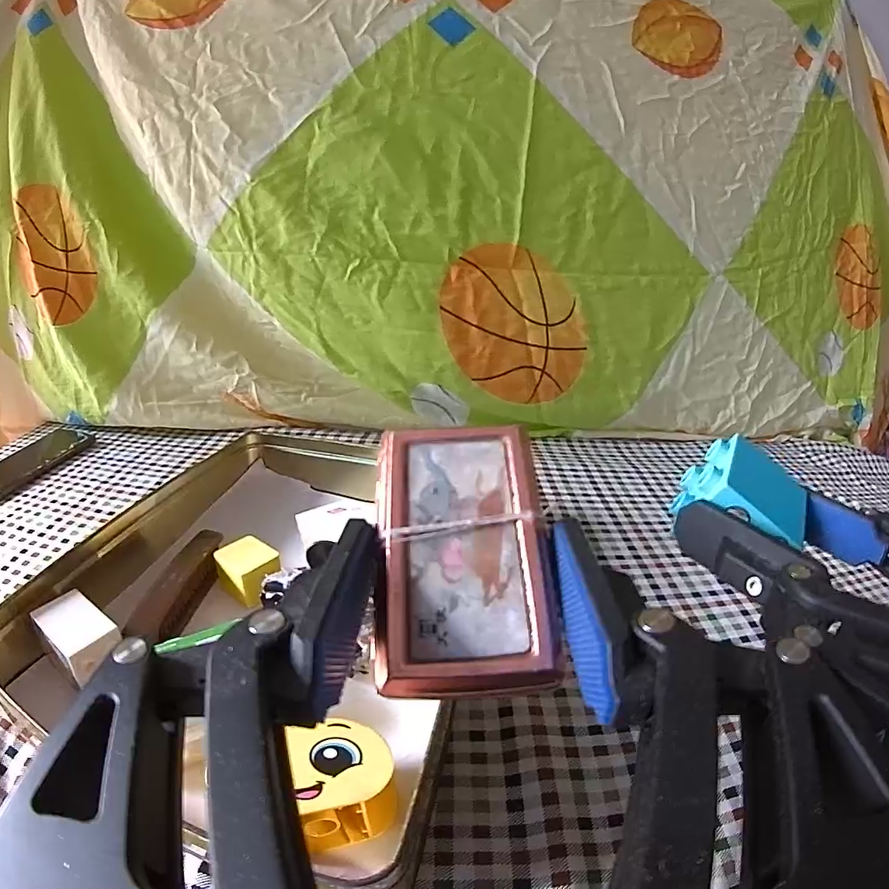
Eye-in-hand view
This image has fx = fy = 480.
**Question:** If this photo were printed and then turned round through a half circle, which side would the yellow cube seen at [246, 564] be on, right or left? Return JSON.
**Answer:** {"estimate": "right"}

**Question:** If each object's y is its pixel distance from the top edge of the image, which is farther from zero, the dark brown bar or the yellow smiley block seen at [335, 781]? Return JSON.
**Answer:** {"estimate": "the yellow smiley block"}

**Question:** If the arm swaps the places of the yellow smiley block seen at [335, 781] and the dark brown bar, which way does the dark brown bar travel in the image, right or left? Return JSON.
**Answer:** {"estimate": "right"}

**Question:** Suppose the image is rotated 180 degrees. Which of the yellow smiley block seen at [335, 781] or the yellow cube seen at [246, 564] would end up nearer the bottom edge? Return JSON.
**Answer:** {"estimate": "the yellow cube"}

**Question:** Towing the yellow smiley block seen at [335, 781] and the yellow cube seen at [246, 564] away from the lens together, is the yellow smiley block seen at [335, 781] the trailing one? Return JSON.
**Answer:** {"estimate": "yes"}

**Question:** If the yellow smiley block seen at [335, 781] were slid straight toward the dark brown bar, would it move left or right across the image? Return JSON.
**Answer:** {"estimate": "left"}

